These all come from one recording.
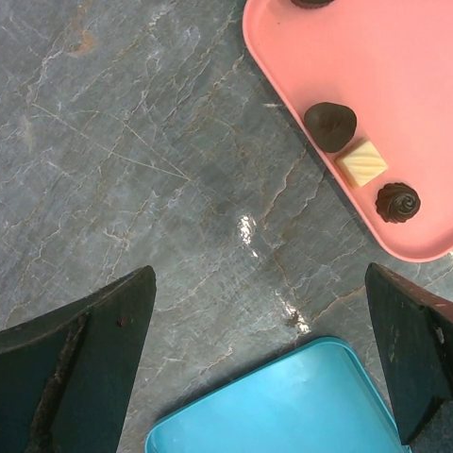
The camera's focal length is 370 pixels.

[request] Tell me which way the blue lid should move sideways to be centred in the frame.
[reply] Left.
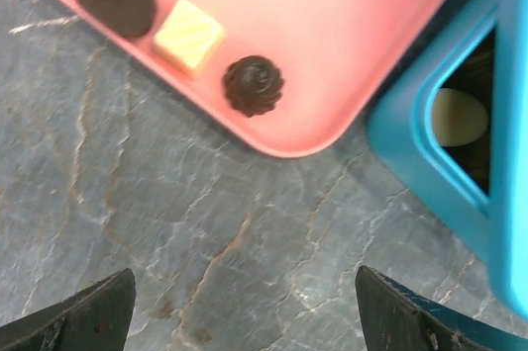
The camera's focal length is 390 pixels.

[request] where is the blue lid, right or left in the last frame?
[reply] Right.
